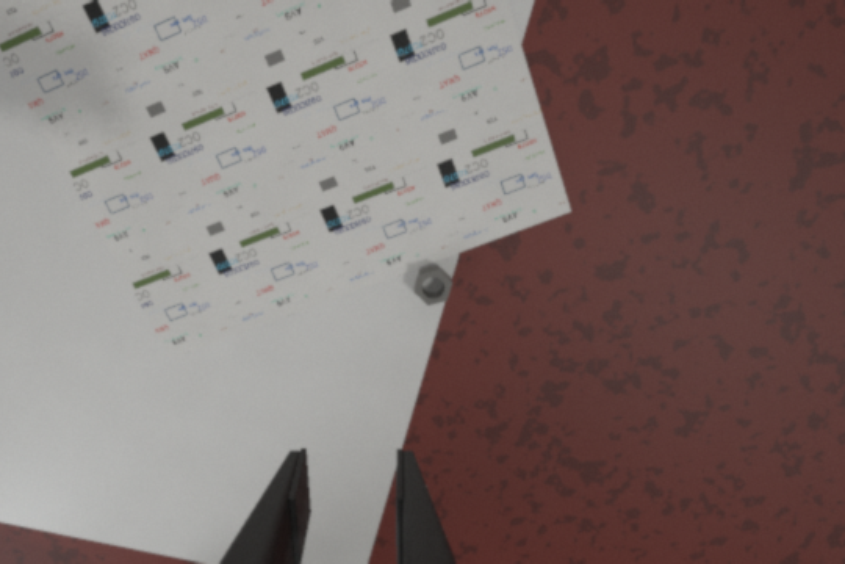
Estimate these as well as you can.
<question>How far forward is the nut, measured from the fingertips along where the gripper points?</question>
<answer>165 mm</answer>
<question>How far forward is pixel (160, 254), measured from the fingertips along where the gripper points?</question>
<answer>171 mm</answer>
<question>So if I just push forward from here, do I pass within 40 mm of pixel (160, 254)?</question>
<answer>No</answer>
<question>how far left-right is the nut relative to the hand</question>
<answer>Right: 28 mm</answer>
